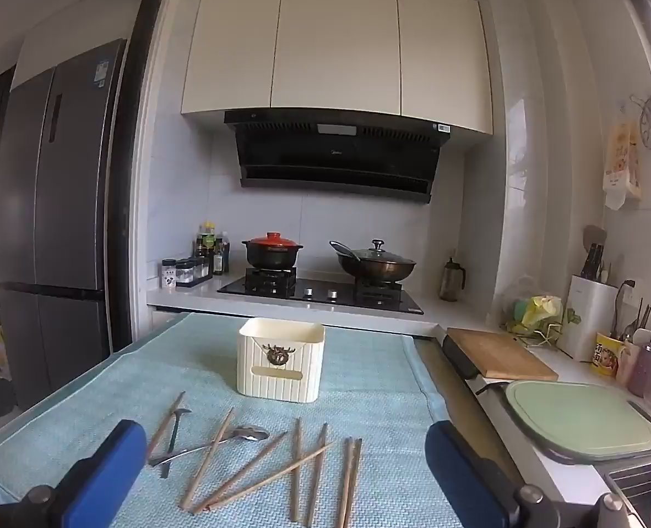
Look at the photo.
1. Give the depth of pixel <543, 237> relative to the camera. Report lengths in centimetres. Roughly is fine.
110
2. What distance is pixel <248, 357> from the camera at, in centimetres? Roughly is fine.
60
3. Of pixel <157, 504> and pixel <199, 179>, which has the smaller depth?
pixel <157, 504>
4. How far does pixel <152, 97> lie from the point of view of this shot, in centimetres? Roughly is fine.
101
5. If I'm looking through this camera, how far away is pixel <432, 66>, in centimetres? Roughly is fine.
117
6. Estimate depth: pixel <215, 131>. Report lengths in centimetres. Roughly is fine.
158
